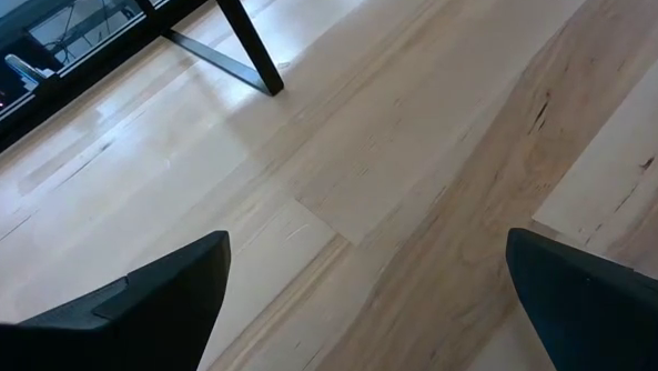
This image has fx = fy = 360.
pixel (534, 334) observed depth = 11 centimetres.
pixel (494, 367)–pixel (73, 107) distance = 38 centimetres.
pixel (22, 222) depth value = 24 centimetres.
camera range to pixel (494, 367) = 11 centimetres.
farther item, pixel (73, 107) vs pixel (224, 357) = Pixel (73, 107).
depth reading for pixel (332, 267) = 14 centimetres.
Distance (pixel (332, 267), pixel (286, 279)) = 2 centimetres.
